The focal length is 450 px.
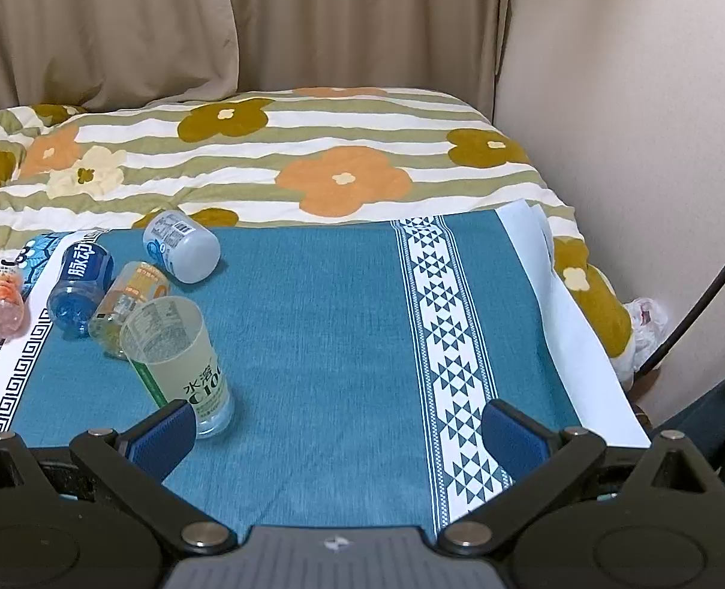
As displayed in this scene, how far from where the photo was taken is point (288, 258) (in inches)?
19.43

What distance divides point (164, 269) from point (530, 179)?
0.778 meters

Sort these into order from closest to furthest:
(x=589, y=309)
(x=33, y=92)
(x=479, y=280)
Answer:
(x=479, y=280)
(x=589, y=309)
(x=33, y=92)

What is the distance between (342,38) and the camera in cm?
132.5

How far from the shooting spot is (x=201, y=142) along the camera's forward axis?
1.058 metres

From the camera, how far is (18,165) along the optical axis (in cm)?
104.7

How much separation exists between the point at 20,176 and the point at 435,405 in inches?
52.73

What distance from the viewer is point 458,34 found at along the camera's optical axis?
133.8 cm

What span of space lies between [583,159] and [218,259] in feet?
3.075

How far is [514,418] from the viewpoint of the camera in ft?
0.376

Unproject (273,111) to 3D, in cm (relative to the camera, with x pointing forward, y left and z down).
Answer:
(114.0, 23.8, -50.2)

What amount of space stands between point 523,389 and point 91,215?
92.6 centimetres

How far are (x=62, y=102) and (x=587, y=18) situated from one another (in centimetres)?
175.2

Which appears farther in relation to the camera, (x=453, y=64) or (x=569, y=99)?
(x=453, y=64)

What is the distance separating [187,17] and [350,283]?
1.199 metres

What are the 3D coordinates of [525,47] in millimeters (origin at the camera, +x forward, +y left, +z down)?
(1148, -505, -747)

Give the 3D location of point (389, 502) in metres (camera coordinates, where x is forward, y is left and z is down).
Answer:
(0.306, -0.022, 0.153)

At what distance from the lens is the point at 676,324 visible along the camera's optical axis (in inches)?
28.56

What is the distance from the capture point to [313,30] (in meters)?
1.299

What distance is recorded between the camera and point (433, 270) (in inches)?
19.16

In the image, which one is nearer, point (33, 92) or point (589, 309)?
point (589, 309)

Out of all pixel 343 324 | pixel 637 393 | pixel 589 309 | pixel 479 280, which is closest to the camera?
pixel 343 324

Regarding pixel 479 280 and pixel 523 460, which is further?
pixel 479 280
